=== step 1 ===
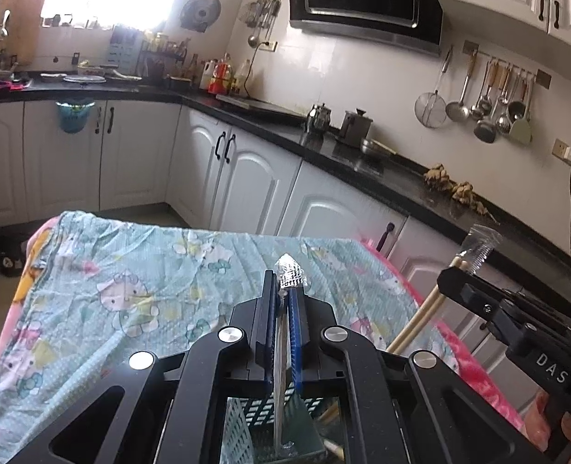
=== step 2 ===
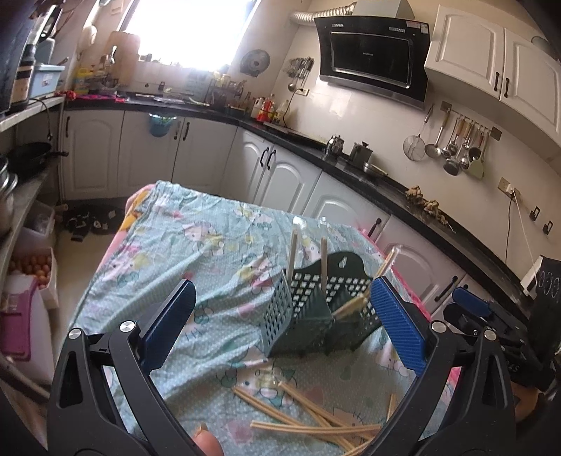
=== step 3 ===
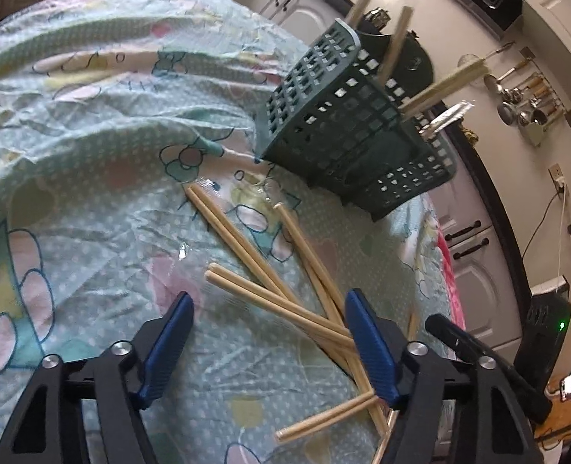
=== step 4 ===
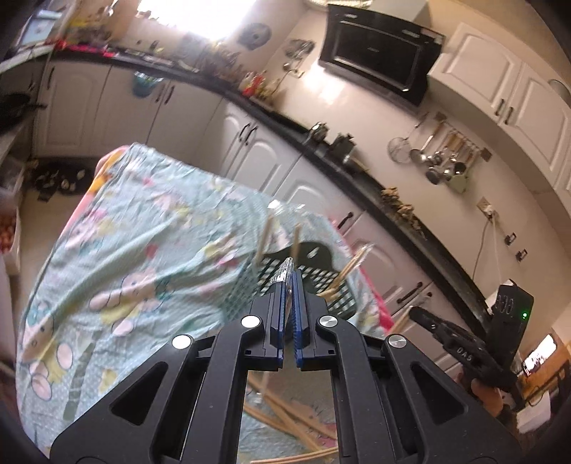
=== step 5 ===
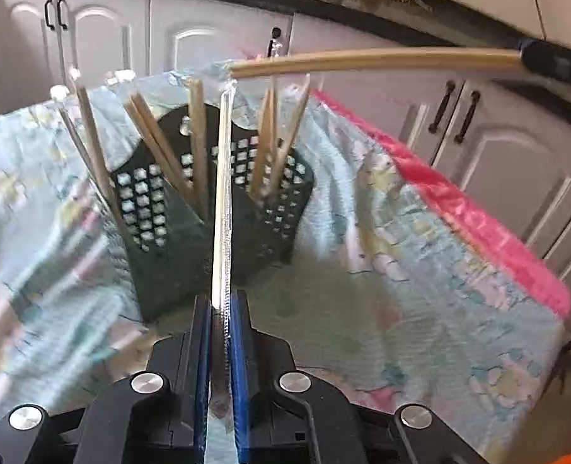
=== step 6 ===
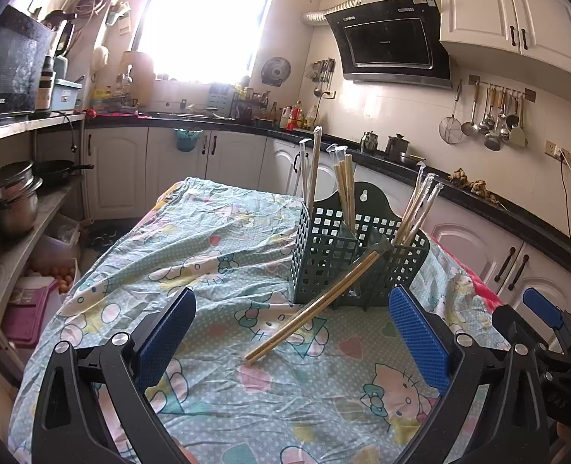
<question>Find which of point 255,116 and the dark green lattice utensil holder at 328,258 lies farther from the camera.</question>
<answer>point 255,116</answer>
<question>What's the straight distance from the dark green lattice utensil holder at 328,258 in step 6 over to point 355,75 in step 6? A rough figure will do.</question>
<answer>1.74 m</answer>
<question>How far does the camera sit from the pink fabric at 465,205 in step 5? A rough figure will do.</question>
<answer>0.56 m</answer>
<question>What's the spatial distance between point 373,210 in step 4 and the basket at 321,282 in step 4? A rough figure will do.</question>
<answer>0.53 m</answer>
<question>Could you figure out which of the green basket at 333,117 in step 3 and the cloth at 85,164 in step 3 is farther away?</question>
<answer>the green basket</answer>
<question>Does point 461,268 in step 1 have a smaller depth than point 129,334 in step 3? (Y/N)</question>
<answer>N</answer>
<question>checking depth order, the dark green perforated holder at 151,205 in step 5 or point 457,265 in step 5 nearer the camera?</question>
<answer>the dark green perforated holder at 151,205 in step 5</answer>
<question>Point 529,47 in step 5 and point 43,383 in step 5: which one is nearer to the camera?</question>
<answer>point 529,47 in step 5</answer>
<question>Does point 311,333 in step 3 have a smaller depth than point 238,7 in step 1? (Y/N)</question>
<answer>Y</answer>
